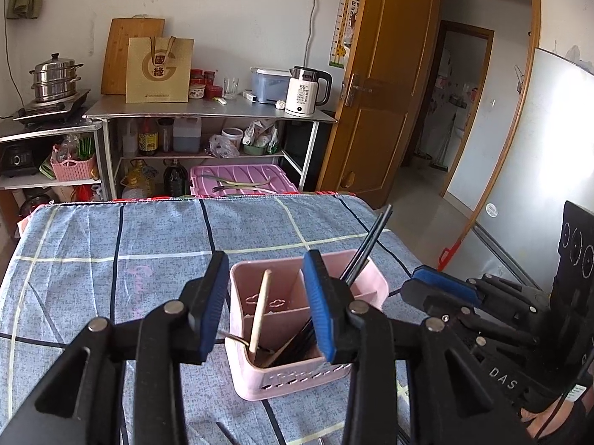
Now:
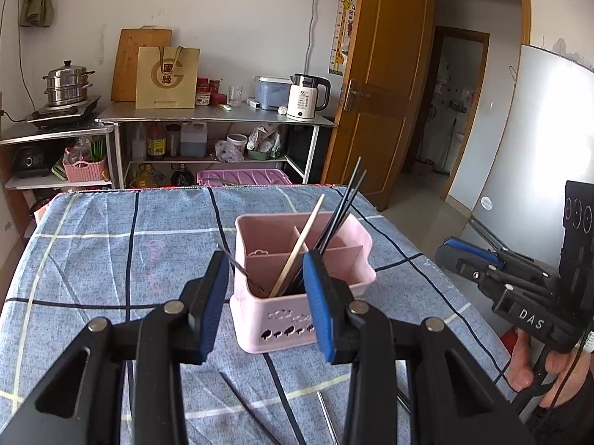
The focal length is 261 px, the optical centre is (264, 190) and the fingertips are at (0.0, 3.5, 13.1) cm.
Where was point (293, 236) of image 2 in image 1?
[296, 281]
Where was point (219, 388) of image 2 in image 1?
[216, 439]
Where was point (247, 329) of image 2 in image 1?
[245, 378]
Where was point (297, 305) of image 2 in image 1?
[299, 368]
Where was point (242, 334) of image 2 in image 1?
[239, 381]
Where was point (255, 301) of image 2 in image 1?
[254, 368]
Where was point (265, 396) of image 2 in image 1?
out of view
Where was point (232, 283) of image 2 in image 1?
[226, 319]
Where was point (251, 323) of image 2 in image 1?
[250, 374]
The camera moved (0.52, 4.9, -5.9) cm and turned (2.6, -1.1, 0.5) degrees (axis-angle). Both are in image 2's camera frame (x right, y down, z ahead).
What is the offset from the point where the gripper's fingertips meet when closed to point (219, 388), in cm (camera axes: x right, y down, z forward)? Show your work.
Same point in image 1: (216, 439)
Lens distortion: too large to triangulate
Depth by eye ≈ 22.1 cm
Right of the camera ≈ -4.9 cm
Down from the camera ≈ 21.6 cm
Offset = (right, down, depth) − fingertips = (-4.9, 21.6, 22.1) − (0.0, 3.5, 13.1) = (-4.9, 18.1, 9.0) cm
If I closed now, would that point be between the fingertips? no
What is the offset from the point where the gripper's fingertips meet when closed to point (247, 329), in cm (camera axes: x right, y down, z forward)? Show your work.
Same point in image 1: (245, 378)
Lens distortion: too large to triangulate
Depth by eye ≈ 25.9 cm
Right of the camera ≈ -1.9 cm
Down from the camera ≈ 15.3 cm
Offset = (right, down, depth) − fingertips = (-1.9, 15.3, 25.9) − (0.0, 3.5, 13.1) = (-1.9, 11.8, 12.8) cm
If I closed now, would that point be between the fingertips? no
